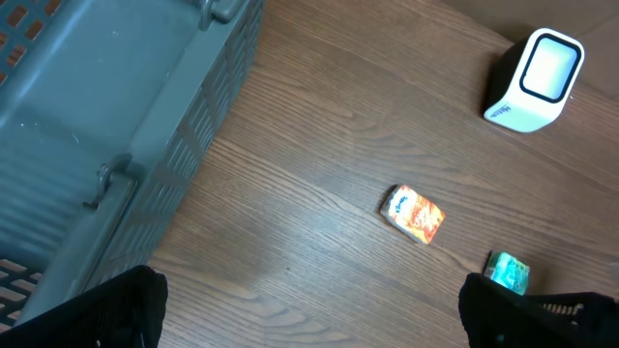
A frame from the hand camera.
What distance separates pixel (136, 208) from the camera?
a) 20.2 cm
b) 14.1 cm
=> a) 20.2 cm
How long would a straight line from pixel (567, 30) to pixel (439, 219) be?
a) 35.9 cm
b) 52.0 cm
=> a) 35.9 cm
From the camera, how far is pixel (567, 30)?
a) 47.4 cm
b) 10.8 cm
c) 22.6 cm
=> a) 47.4 cm
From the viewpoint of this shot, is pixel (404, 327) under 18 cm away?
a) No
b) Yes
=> a) No
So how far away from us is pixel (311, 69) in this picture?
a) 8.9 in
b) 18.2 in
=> b) 18.2 in
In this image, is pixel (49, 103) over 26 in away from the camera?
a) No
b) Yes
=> a) No
